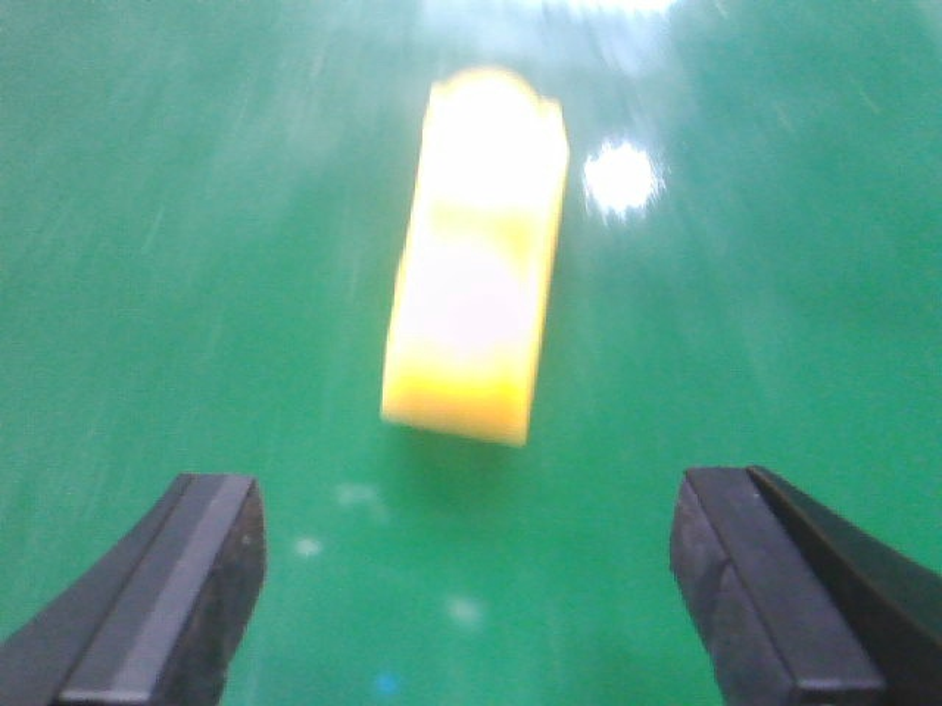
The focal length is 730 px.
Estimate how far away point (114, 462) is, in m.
0.196
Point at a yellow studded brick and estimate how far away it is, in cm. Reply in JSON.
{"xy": [474, 265], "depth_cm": 17.2}
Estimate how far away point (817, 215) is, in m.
0.202
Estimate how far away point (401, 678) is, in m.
0.189
